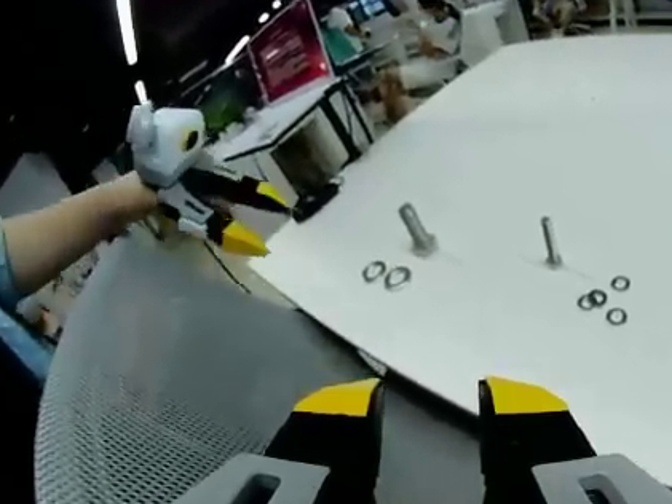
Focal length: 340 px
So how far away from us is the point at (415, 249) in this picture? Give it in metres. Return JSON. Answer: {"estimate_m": 0.428}
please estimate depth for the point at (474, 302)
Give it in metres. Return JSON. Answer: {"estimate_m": 0.316}
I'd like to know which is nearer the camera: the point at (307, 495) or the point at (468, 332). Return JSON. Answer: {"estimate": "point at (307, 495)"}
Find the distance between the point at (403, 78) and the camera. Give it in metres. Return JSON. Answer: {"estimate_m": 2.433}
